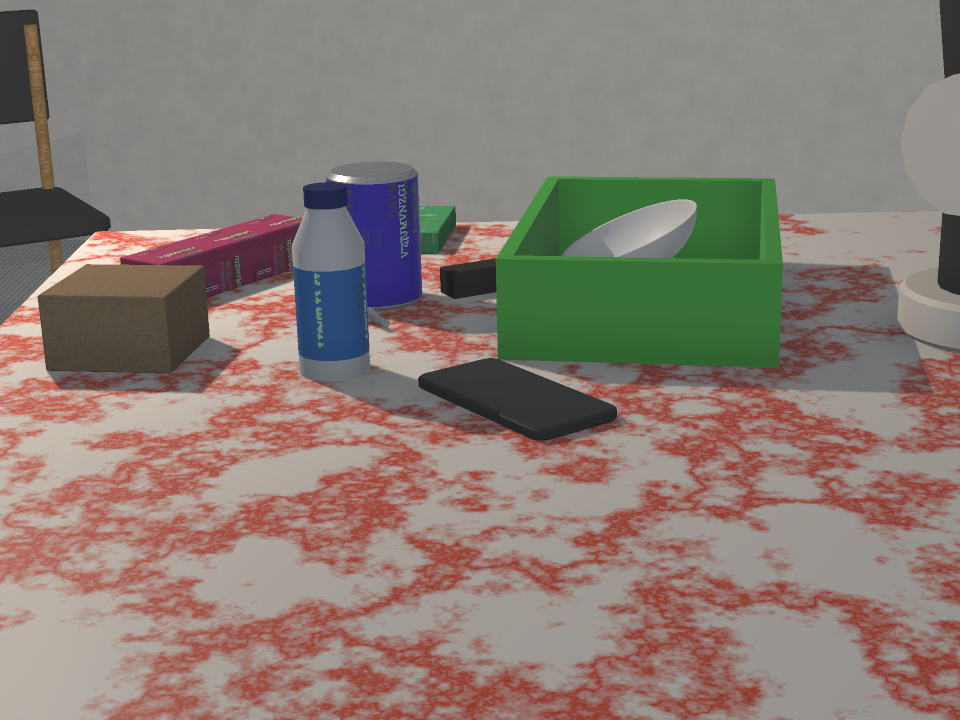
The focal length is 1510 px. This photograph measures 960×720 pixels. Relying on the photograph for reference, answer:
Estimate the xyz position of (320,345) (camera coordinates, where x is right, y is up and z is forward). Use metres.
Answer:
(-0.111, 0.010, 1.052)

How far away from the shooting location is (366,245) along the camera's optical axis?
1203mm

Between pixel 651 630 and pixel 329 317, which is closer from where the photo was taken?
pixel 651 630

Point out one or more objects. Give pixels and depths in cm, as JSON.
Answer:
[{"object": "bottle", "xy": [330, 288], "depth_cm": 103.8}]

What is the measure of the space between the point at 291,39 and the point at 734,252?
3.395m

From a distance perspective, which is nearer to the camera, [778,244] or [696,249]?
[778,244]

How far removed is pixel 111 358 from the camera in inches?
42.77

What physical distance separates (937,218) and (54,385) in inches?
34.52

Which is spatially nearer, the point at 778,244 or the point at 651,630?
the point at 651,630

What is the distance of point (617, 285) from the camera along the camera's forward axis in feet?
3.496

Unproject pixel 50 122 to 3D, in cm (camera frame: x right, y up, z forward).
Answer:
(-136.6, 75.5, 481.9)

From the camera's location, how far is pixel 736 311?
105.7cm

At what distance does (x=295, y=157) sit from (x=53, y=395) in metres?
3.660

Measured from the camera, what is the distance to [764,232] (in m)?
1.144

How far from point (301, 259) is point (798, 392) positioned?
1.143ft

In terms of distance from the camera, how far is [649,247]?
119.2 centimetres

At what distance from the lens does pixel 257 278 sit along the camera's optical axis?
1.322 m

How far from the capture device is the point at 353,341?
1.056m
